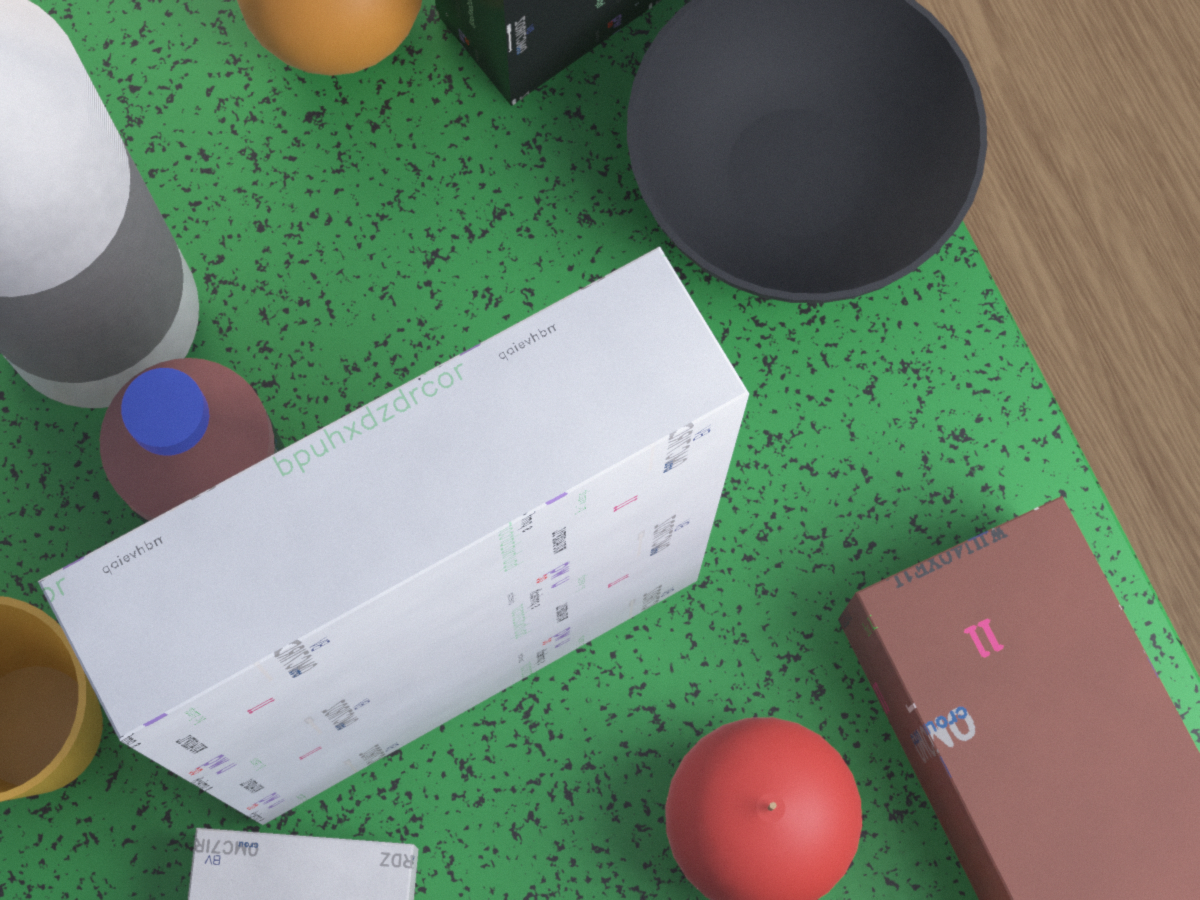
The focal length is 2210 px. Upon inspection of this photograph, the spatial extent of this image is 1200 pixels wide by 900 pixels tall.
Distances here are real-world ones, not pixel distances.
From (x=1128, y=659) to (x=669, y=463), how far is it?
0.276 meters

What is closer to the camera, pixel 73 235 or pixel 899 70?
pixel 73 235

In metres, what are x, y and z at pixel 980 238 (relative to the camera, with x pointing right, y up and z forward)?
(0.303, 0.168, 1.756)

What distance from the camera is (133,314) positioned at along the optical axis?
0.885 m

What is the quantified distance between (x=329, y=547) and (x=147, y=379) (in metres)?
0.192

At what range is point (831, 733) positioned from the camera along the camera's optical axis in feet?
3.059

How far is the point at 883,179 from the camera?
3.242 feet

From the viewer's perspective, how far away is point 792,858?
0.852 metres

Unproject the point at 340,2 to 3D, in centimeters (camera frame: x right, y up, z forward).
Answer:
(-11.0, 19.0, 93.8)

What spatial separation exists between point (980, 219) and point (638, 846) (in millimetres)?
954

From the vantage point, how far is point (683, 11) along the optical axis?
0.954 m

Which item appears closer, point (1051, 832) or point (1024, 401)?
point (1051, 832)

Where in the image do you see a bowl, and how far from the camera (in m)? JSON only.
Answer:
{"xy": [807, 142], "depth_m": 0.994}

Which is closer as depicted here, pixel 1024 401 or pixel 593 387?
pixel 593 387

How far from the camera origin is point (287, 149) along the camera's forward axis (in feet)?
3.264

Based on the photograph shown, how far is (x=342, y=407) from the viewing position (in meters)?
0.965

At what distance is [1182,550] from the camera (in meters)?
1.695

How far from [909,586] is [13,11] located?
40.5 cm
